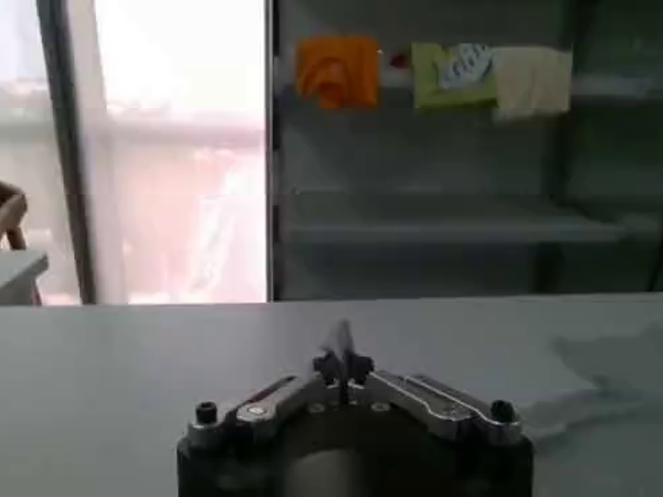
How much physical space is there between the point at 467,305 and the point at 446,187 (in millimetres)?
982

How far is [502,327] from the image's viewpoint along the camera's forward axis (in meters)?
0.494

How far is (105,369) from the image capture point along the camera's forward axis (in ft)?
1.264

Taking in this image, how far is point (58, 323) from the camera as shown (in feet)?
1.510

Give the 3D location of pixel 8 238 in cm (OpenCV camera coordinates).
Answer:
(-91.5, -2.9, 121.7)

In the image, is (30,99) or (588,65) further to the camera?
(30,99)

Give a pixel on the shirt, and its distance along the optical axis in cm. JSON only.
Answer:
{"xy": [636, 366], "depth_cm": 42.7}

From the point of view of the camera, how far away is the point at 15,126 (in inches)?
57.82

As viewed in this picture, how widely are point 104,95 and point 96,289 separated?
708mm

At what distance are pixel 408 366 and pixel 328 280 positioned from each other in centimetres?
106.8

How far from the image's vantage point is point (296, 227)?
1.068 m

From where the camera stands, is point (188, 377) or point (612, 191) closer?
point (188, 377)

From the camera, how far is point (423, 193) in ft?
4.751

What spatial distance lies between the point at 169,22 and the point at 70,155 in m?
0.562

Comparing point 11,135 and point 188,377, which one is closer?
point 188,377

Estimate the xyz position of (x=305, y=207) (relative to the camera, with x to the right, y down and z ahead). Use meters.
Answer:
(-0.073, -0.114, 1.239)

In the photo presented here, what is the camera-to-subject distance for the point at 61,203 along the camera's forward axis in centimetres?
156.2

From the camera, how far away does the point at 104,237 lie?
1.595 m
